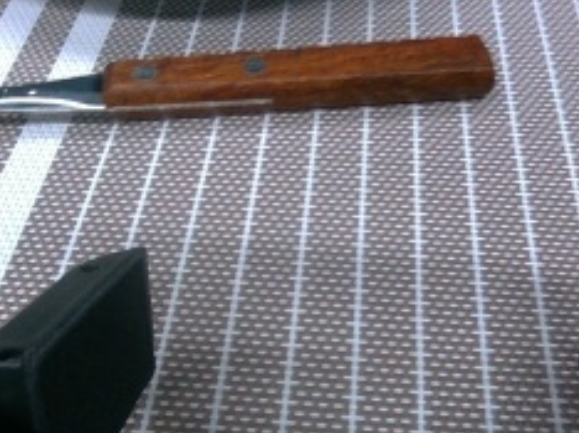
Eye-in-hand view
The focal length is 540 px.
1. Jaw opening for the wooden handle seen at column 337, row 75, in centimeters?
1.5 centimeters
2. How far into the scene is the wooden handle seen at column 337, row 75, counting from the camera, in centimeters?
About 13.7 centimeters from the camera.
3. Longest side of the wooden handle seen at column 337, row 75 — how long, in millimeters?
Estimated 100 millimeters.
